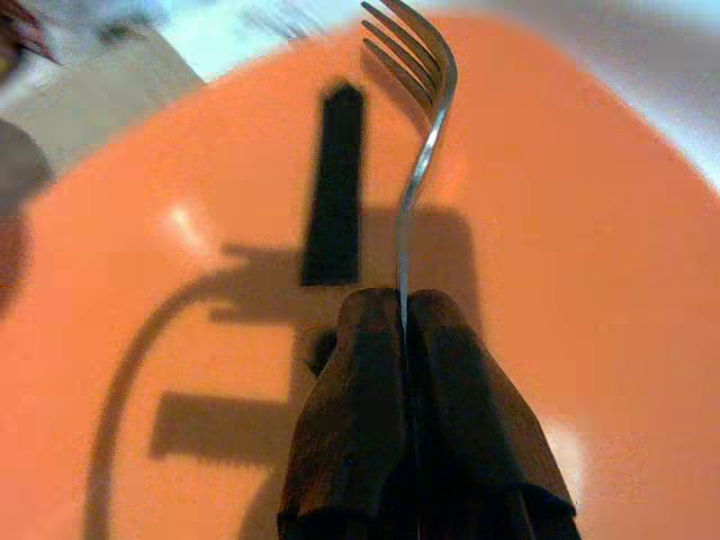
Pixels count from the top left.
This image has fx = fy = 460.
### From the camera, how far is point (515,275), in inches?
Maybe 4.4 inches.

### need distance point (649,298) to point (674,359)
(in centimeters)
I get 1.4 centimeters.

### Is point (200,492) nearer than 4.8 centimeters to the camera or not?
no

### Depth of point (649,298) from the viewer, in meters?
Maybe 0.104 meters.

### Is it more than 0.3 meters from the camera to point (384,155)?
no

